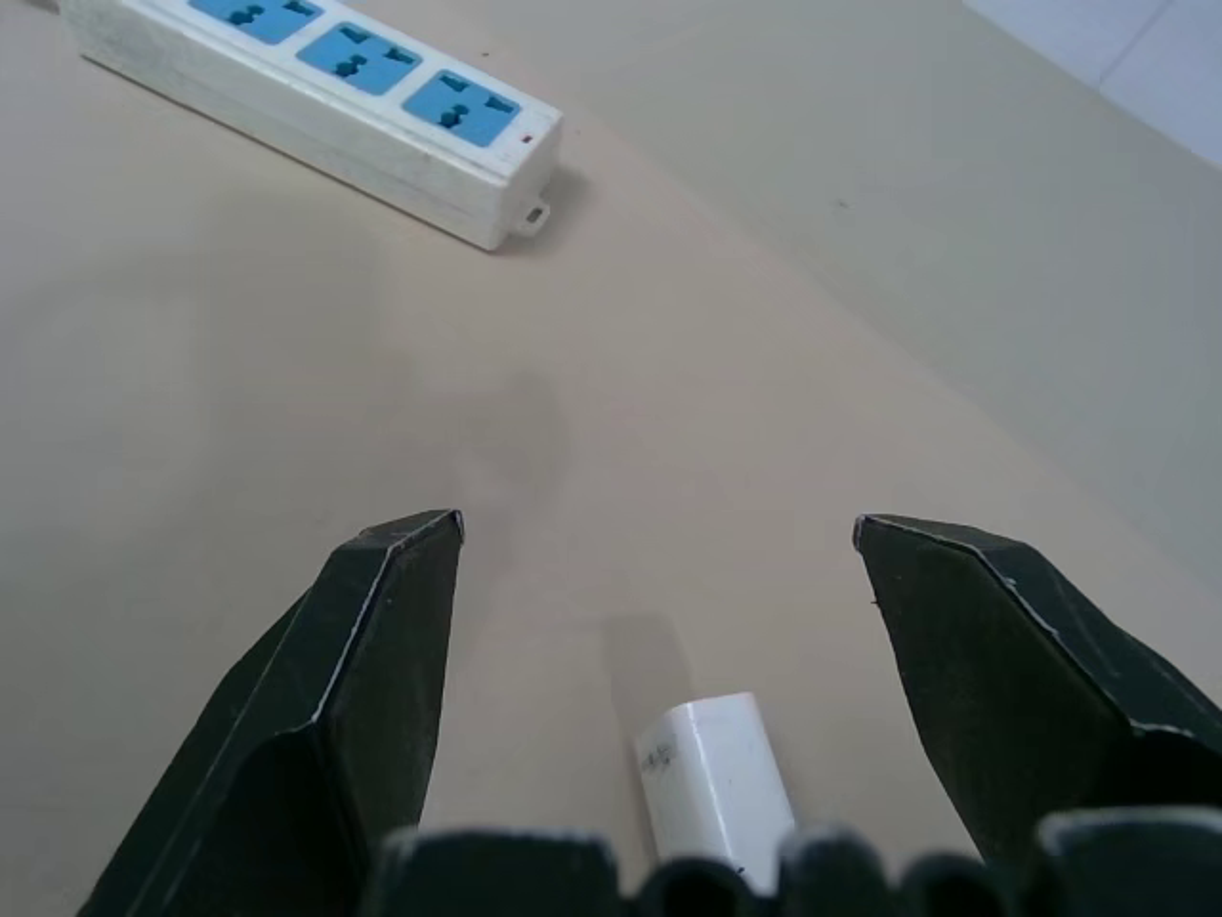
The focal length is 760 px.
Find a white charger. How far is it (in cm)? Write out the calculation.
Location: (716, 782)
Opposite edges: (650, 815), (782, 783)
Size in the image = sqrt((782 - 650)^2 + (815 - 783)^2) = 136 px
True size: about 3.2 cm
Depth = focal length * true size / size in the image = 760 * 3.2 / 136 = 17.9 cm
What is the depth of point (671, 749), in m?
0.17
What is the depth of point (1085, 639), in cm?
6.5
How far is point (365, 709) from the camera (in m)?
0.06
